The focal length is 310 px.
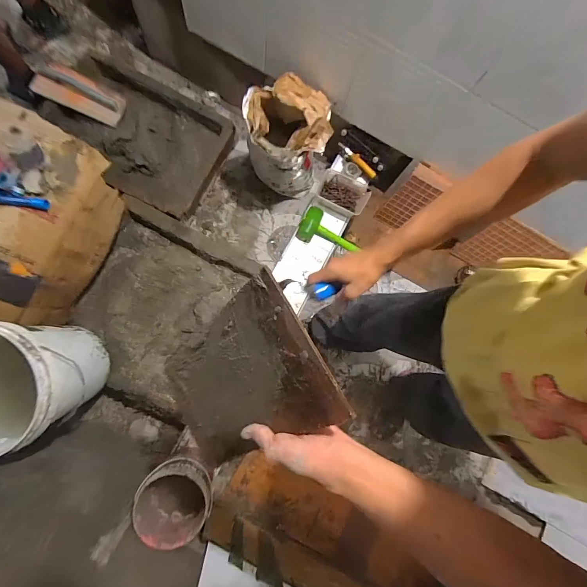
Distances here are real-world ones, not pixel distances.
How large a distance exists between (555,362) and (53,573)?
0.896 m

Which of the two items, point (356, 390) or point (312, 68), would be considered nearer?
point (312, 68)

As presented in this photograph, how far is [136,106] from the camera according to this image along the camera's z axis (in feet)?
3.922

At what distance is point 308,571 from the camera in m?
0.961

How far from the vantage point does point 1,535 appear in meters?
0.600

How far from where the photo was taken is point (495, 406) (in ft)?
1.491

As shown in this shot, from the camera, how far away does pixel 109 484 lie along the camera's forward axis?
2.838ft

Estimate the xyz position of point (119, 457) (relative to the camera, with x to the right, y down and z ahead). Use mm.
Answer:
(-541, 513, 977)

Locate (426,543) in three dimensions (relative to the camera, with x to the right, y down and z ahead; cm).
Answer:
(12.9, 24.3, 30.1)

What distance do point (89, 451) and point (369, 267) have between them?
3.255 feet

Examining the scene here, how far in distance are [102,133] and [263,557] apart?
1.503 m

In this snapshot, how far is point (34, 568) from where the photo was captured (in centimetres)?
58.3

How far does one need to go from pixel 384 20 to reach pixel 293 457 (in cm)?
98.1

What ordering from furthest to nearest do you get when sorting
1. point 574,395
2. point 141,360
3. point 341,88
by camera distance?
point 141,360 → point 341,88 → point 574,395

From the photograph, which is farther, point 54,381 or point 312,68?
point 312,68

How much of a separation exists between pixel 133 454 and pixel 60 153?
3.059 ft

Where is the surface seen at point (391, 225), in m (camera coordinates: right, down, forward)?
(0.407, -0.283, 1.305)

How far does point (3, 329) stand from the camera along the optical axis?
714 millimetres

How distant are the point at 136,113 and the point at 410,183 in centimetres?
104.1

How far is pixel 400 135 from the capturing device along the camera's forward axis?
3.437 ft

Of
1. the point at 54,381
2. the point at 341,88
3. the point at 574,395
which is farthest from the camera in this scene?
the point at 341,88

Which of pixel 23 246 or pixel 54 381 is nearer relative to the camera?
pixel 54 381

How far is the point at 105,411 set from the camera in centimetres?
108.8
